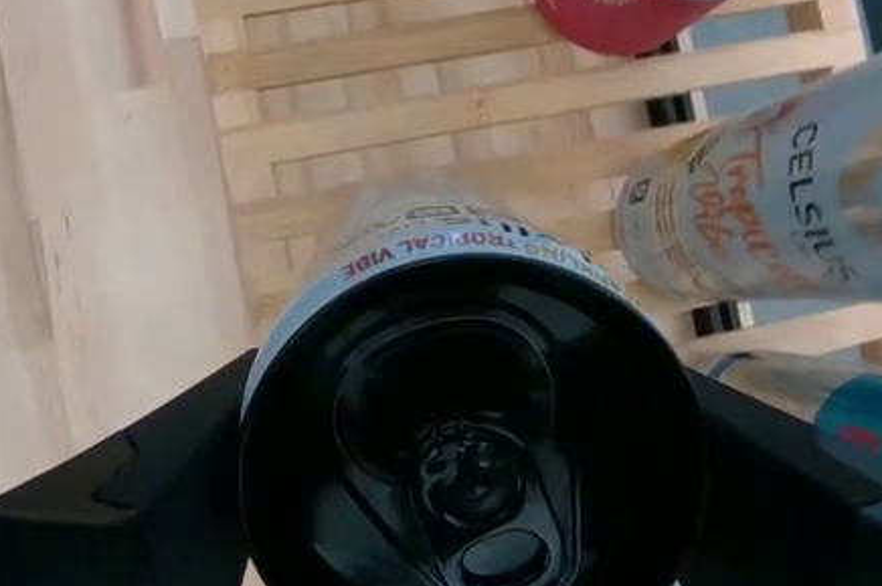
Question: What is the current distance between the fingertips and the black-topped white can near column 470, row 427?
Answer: 33 millimetres.

